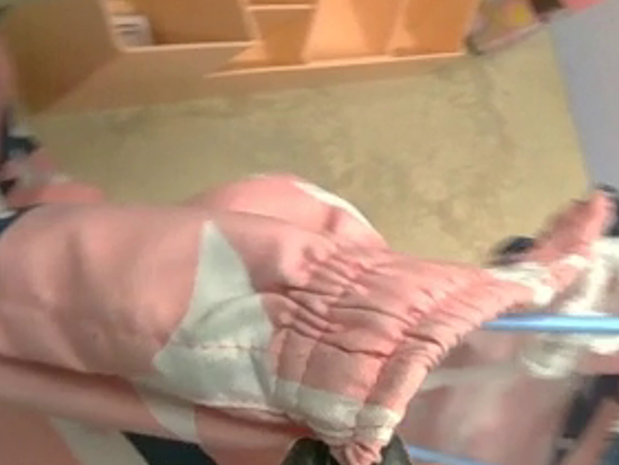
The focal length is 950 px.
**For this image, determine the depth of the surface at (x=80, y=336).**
16.7 centimeters

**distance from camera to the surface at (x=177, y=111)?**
56.1 centimeters

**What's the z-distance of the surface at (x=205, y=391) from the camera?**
15.1 centimeters

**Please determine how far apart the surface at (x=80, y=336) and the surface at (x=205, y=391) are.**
2.9 centimeters

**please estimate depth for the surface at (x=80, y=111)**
51.4 centimeters

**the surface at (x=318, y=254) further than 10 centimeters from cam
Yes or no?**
Yes

